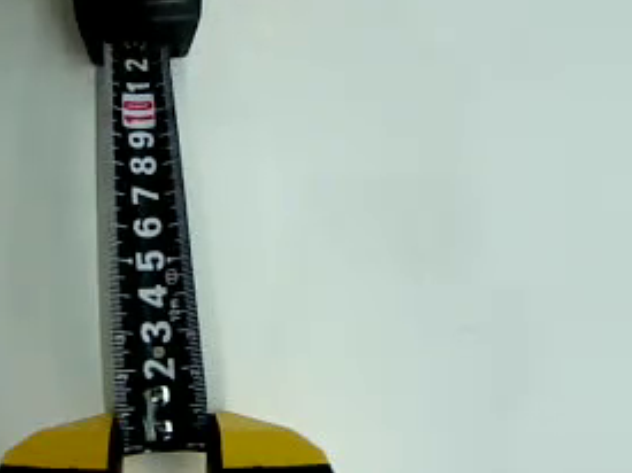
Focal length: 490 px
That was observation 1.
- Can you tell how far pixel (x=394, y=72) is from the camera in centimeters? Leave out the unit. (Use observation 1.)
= 18.7
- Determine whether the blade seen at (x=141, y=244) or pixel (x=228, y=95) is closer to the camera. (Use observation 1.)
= blade seen at (x=141, y=244)
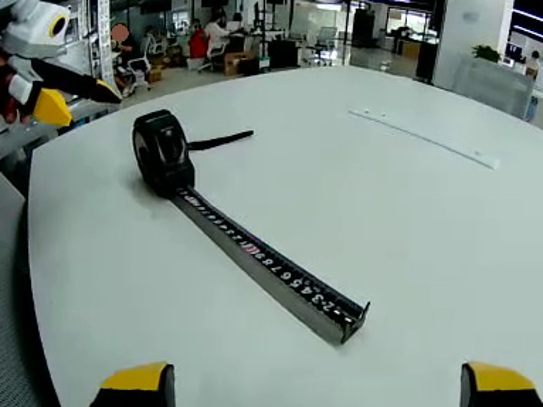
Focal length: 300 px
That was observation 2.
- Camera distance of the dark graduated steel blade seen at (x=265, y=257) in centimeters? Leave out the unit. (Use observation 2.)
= 22.4
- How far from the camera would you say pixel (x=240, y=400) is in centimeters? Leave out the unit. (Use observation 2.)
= 14.4
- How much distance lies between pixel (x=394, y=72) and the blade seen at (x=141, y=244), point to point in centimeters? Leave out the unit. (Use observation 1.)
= 12.1
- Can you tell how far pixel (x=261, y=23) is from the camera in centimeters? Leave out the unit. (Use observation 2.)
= 479.5
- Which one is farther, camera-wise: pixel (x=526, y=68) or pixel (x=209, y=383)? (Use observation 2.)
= pixel (x=526, y=68)
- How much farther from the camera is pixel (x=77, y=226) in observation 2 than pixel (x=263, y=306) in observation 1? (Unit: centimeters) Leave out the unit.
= 14.4
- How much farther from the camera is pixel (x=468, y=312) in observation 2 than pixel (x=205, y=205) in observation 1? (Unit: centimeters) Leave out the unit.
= 3.2
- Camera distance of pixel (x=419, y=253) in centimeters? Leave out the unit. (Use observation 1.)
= 16.2
